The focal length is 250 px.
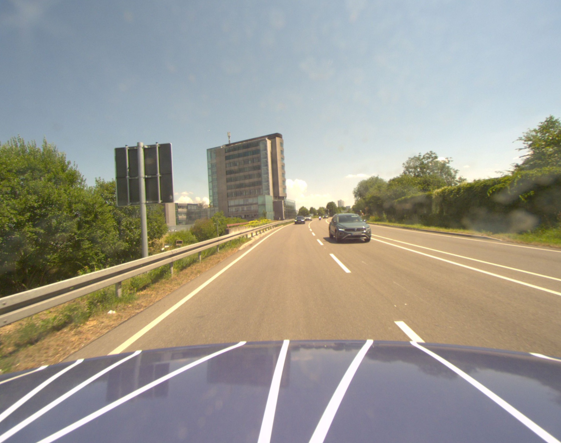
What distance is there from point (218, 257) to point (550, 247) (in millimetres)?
13139

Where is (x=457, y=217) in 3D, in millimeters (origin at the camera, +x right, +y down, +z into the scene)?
(13451, -269, 18322)

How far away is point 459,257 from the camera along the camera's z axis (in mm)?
8409

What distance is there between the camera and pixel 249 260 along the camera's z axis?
9.47 meters

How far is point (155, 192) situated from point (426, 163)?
153 feet

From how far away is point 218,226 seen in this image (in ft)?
128

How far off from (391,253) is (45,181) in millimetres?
16513

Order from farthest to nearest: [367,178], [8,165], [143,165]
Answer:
[367,178]
[8,165]
[143,165]

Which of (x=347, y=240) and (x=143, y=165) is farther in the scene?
(x=347, y=240)

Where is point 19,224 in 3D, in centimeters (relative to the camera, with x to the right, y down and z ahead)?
(-965, 12, 941)

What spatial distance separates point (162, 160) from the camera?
824cm

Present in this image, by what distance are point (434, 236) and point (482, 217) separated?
3608 mm

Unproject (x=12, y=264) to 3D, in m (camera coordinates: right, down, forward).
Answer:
(-13.38, 2.15, 12.79)

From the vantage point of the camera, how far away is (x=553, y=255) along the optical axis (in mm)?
8247

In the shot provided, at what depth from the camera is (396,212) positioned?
33.3 m

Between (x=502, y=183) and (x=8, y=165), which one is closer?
(x=8, y=165)

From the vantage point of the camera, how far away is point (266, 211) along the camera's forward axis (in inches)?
2858

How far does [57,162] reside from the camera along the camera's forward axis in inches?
521

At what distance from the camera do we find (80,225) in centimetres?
1368

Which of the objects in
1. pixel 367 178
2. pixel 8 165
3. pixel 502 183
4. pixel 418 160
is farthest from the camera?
pixel 367 178

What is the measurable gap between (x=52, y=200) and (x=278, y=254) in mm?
10244

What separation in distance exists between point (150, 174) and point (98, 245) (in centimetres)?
1085
